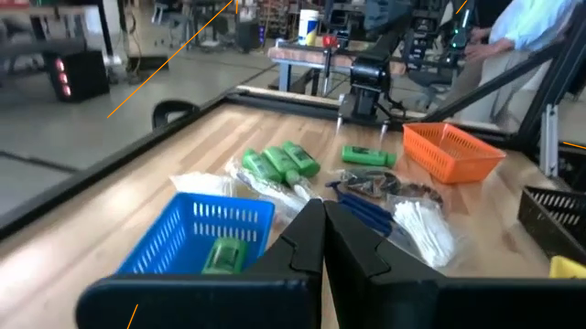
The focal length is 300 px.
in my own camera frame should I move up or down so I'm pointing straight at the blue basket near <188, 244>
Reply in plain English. Needs to go down.
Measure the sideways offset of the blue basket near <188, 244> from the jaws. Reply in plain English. About 133 mm to the left.
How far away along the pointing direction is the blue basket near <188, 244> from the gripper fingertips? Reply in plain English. About 190 mm.
